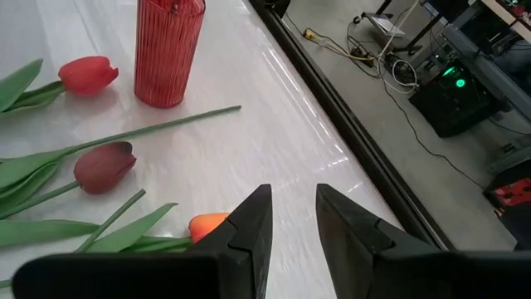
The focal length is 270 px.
Which direction, left or right as seen by the camera, moves the long green leaf near [17, 81] horizontally farther from the thin green stem near [137, 196]?
Answer: Left
Swiping the green tulip stem near [43, 198] away from the gripper: right or left, from the camera's view?
Answer: Left
Pushing the thin green stem near [137, 196] over toward the long green leaf near [17, 81]: right or left, camera view?
Answer: Left
